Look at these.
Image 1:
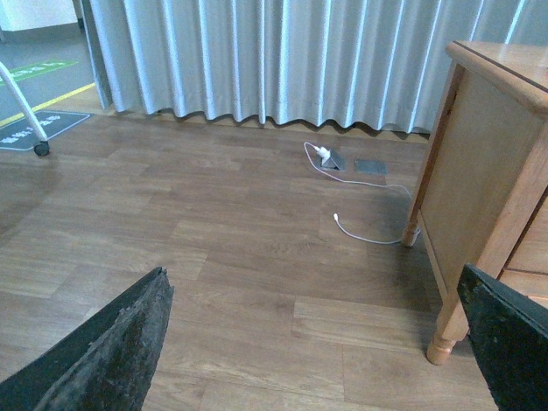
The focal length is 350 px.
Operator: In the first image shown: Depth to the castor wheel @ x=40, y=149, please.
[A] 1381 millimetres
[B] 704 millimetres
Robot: [A] 1381 millimetres
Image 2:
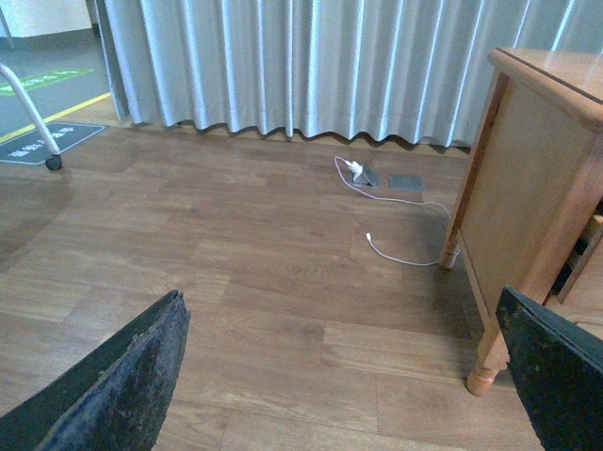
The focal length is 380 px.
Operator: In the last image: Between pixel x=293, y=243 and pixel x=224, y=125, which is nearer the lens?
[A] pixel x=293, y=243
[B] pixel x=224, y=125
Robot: [A] pixel x=293, y=243
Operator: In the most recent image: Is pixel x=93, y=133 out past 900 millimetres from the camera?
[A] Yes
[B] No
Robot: [A] Yes
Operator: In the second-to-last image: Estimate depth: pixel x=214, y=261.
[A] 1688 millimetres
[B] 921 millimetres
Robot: [B] 921 millimetres
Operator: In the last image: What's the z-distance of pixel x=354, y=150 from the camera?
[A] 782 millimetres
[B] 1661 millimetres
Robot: [B] 1661 millimetres
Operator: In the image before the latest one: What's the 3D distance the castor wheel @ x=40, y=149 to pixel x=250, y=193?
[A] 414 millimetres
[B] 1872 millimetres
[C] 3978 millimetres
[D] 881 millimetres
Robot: [D] 881 millimetres
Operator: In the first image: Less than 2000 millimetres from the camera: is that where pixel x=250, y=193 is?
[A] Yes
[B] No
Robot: [A] Yes
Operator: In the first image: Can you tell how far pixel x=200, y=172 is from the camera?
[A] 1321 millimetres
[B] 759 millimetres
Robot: [A] 1321 millimetres
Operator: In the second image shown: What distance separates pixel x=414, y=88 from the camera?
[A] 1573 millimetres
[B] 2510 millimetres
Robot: [A] 1573 millimetres
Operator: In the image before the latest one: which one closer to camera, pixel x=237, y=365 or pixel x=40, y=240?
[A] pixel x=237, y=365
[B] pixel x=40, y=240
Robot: [A] pixel x=237, y=365
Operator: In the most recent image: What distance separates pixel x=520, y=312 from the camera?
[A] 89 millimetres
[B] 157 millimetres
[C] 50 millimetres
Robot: [A] 89 millimetres
